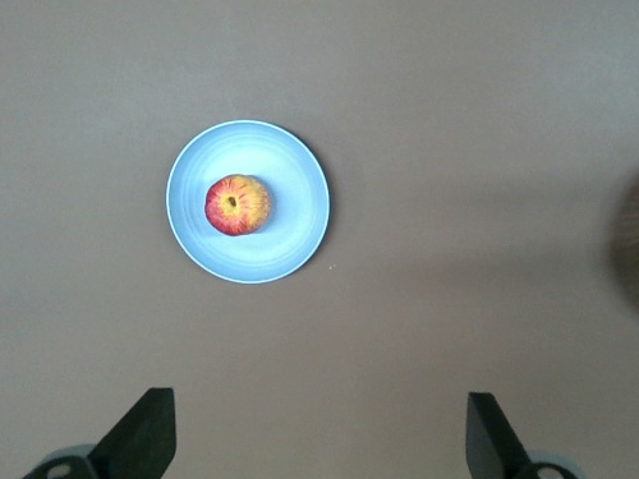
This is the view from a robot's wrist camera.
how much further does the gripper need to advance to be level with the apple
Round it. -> around 40 cm
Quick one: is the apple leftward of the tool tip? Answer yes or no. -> yes
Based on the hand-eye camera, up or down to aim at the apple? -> up
